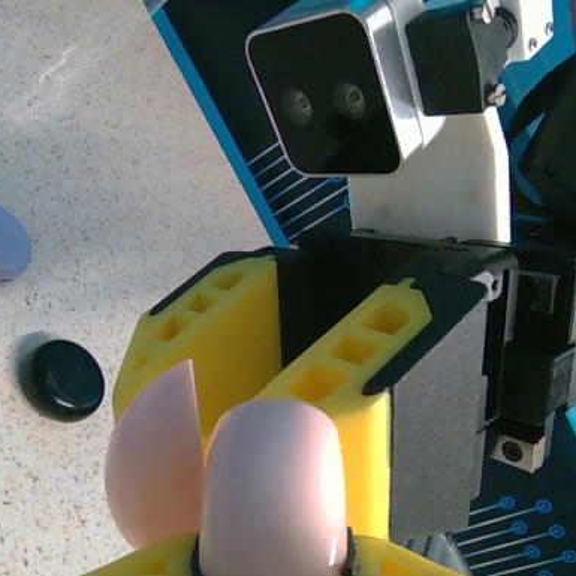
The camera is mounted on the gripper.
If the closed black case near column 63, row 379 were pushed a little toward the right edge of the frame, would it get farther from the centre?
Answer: No.
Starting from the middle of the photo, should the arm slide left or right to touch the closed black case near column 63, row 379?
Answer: Left.
